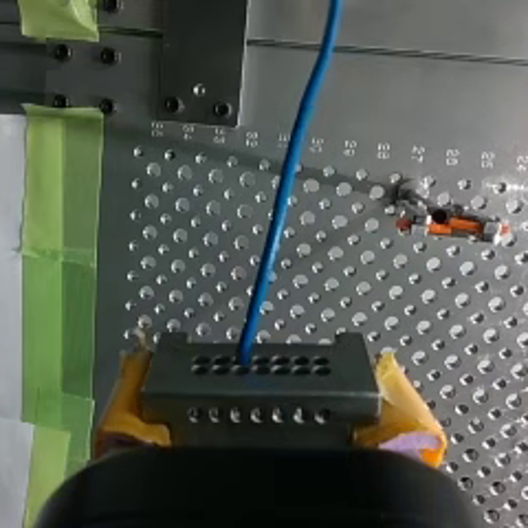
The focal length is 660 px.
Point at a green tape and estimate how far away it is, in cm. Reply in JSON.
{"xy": [64, 130], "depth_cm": 42.0}
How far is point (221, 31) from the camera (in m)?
0.392
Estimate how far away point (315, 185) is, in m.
0.406
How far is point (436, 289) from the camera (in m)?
0.410
